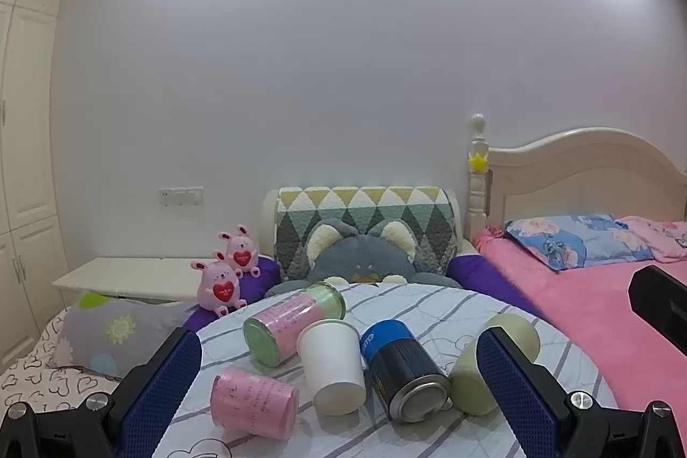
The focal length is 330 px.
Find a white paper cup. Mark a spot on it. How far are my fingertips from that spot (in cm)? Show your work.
Where the fingertips would meet: pixel (336, 320), depth ≈ 13.1 cm
White paper cup: pixel (334, 374), depth ≈ 29.1 cm
Ahead = object depth - fingertip depth = 29.1 - 13.1 = 16.0 cm
Right of the fingertips ≈ -0.2 cm
Down from the fingertips ≈ 9.6 cm
Straight-line distance = √(ahead² + right² + down²) = √(16.0² + (-0.2)² + 9.6²) = 18.7 cm
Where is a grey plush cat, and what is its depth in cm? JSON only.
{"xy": [361, 256], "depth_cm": 104.1}
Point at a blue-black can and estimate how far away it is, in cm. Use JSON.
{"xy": [405, 378], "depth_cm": 27.5}
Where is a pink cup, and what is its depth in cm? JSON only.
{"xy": [254, 402], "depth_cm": 25.0}
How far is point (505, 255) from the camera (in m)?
1.109
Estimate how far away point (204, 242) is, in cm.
143.7
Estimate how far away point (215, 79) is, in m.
1.238
